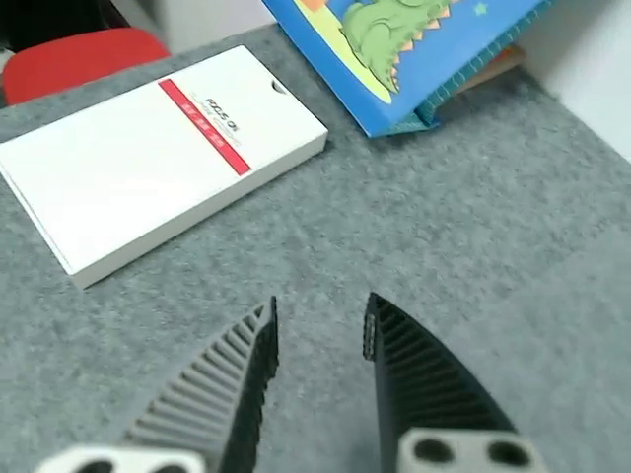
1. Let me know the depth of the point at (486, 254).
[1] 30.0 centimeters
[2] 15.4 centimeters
[1] 30.0 centimeters
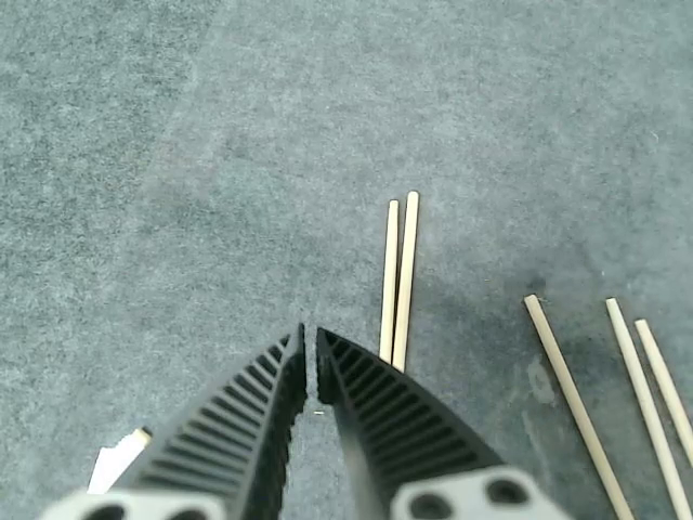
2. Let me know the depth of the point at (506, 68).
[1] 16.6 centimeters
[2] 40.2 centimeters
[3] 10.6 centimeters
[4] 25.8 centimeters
[4] 25.8 centimeters
